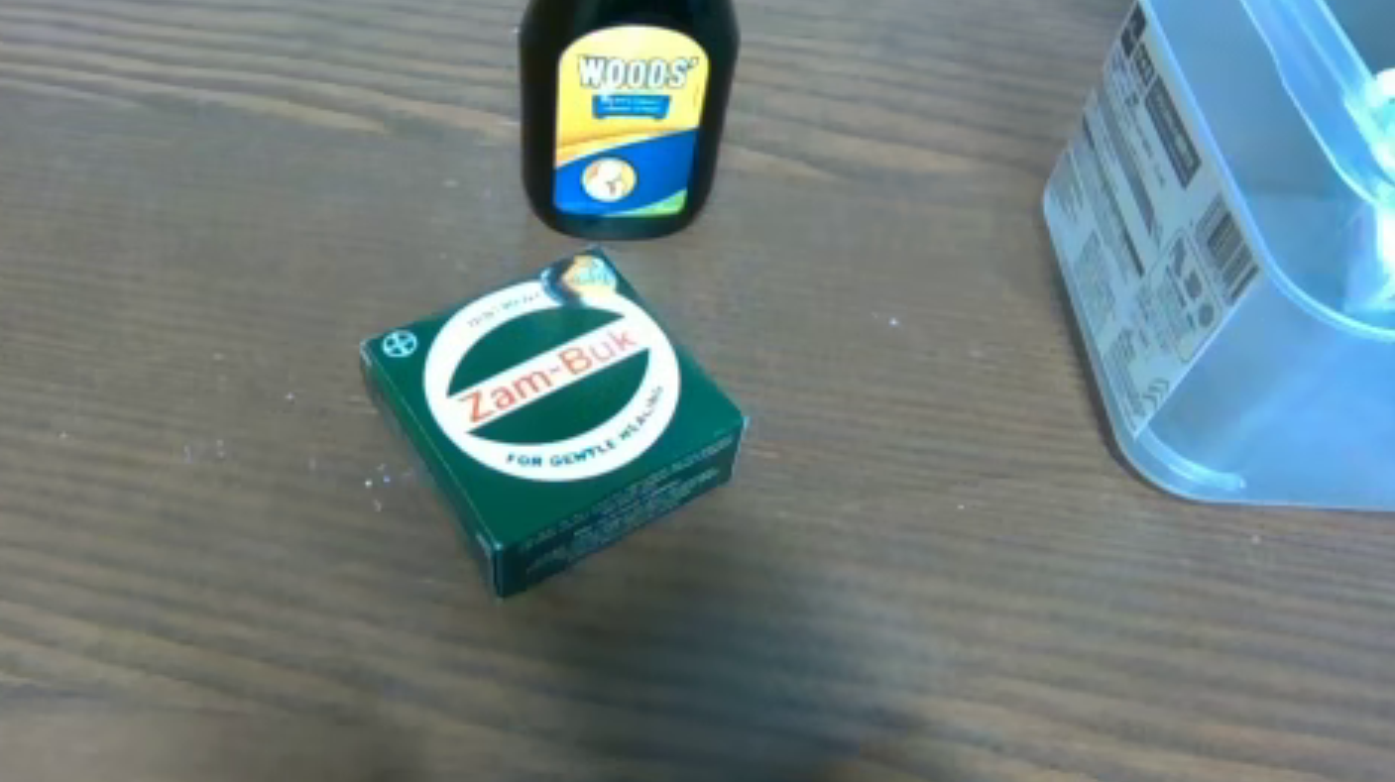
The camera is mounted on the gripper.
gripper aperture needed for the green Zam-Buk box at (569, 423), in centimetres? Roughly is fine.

Approx. 6 cm.

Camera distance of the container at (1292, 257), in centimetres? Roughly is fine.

Approx. 18 cm.

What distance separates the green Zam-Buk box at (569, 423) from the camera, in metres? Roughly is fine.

Approx. 0.21 m.

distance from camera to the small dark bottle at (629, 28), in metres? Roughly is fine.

Approx. 0.22 m.

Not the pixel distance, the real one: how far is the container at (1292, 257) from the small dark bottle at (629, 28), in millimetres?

Approx. 144 mm.

